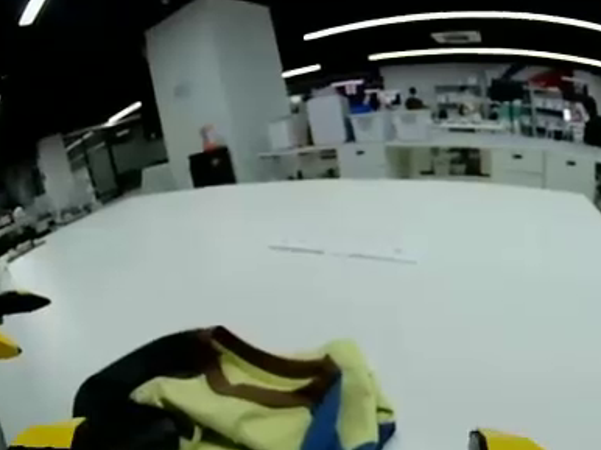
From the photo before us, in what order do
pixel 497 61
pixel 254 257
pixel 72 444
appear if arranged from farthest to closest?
pixel 497 61
pixel 254 257
pixel 72 444

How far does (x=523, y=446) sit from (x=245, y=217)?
34.09 inches

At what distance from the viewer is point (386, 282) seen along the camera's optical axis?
1.487 ft

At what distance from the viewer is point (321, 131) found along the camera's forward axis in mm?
2590

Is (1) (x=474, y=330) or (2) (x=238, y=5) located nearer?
(1) (x=474, y=330)

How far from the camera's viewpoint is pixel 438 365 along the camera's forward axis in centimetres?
28.3

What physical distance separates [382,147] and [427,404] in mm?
2284

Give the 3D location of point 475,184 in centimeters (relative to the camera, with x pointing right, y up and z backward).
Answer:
(55.1, 14.4, -93.9)

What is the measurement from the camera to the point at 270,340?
0.364 metres

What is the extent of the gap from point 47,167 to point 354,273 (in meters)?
5.829

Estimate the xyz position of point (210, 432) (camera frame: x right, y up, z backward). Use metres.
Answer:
(-0.073, -0.170, -0.228)

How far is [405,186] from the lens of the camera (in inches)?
39.35

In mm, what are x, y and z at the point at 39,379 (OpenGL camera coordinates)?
(-366, -203, -319)

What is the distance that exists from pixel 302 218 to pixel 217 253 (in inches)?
9.13

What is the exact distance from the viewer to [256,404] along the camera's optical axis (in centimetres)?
23.9

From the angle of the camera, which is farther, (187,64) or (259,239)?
(187,64)

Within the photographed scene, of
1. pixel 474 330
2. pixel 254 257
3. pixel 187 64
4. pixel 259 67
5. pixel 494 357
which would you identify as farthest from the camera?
pixel 259 67

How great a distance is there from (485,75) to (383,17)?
2295 millimetres

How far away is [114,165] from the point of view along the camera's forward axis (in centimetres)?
512.3

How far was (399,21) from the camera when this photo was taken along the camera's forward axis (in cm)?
416.0

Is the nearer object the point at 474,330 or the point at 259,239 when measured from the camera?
the point at 474,330

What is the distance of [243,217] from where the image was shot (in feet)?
2.954

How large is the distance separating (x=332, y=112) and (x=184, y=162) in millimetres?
1597
